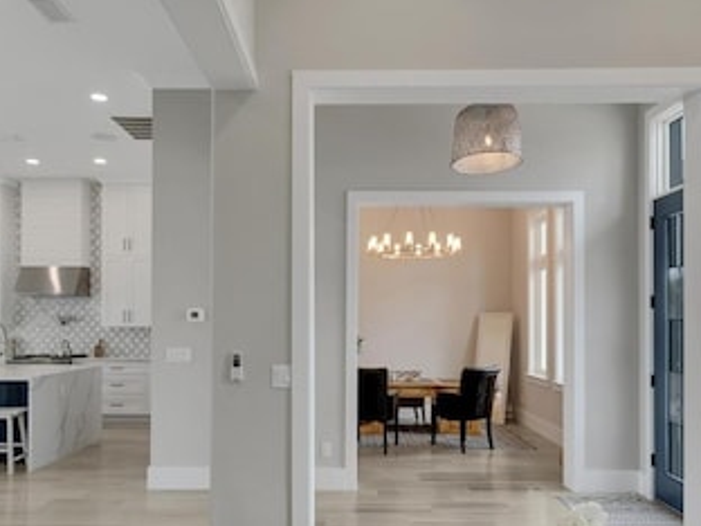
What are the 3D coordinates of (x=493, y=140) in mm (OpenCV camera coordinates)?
(939, -794, 4597)

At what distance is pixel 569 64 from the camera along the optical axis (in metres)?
3.60

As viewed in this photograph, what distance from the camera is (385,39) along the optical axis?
3.64 m

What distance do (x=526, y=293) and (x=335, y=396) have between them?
4186 millimetres

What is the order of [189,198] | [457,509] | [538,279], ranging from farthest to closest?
[538,279] > [189,198] > [457,509]

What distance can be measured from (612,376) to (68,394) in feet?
17.2

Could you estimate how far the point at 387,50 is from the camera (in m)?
3.63

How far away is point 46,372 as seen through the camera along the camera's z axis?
6.61m

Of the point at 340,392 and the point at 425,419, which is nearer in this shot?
the point at 340,392

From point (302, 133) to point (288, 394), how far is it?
1.35 m

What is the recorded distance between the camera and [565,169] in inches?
228

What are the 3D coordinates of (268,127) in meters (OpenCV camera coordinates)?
(-0.43, -0.69, 3.59)

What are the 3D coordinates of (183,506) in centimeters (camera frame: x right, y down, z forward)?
(-128, 187, 506)

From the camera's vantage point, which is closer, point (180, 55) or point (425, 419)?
point (180, 55)

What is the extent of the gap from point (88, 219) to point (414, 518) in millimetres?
6578

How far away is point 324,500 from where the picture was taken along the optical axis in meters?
5.22

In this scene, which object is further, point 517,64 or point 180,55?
point 180,55

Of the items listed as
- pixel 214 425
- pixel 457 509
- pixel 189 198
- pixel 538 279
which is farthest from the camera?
pixel 538 279

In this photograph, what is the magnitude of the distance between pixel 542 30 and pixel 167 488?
14.6 ft

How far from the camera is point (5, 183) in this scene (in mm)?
9180

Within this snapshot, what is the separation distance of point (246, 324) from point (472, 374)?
411 cm

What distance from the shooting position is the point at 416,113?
233 inches

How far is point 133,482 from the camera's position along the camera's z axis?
19.0 ft
